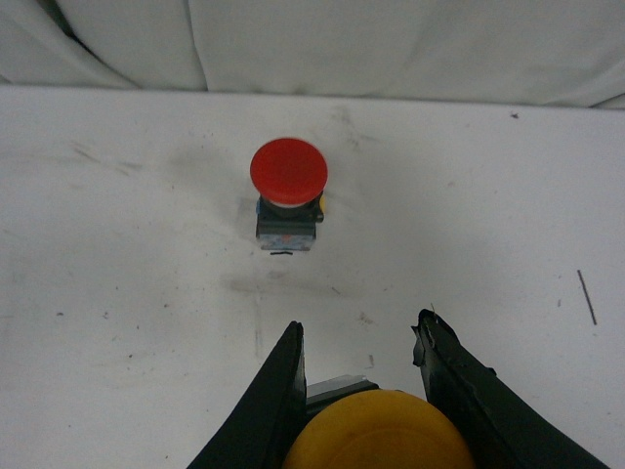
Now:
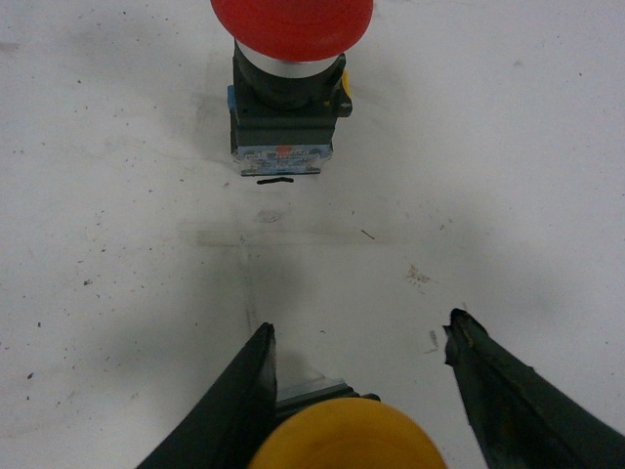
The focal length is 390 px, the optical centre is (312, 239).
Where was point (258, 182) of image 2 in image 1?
[270, 253]
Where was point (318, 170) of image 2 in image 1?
[308, 248]
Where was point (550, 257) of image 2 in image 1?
[458, 314]
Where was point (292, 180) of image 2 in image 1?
[291, 253]
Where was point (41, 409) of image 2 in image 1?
[134, 376]
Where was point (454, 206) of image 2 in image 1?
[395, 276]
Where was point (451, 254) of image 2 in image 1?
[389, 307]
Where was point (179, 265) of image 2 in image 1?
[219, 300]
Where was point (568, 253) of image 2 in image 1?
[471, 313]
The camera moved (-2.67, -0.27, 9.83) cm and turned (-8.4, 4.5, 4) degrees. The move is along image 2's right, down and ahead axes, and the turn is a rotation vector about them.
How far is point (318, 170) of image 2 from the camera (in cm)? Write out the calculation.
In image 1: (308, 248)
Lens distortion: small
Corrected for the turn = (308, 248) rotated by (8.4, -4.5, -4) degrees = (276, 192)
Shift in x = 276 - 318 = -42 px
Pixels from centre = 276 - 312 = -36 px
Depth = (focal length * move right - pixels from centre * move ahead) / shift = (390 * (-2.67) - (-36) * 9.83) / (-42) = (-1041.3 - (-353.88)) / (-42) = -687.42 / (-42) = 16.4 cm
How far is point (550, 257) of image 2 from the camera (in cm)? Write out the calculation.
In image 1: (458, 314)
Lens distortion: small
Corrected for the turn = (458, 314) rotated by (8.4, -4.5, -4) degrees = (425, 246)
Shift in x = 425 - 550 = -125 px
Pixels from centre = 425 - 312 = 113 px
Depth = (focal length * move right - pixels from centre * move ahead) / shift = (390 * (-2.67) - 113 * 9.83) / (-125) = (-1041.3 - 1110.79) / (-125) = -2152.09 / (-125) = 17.2 cm
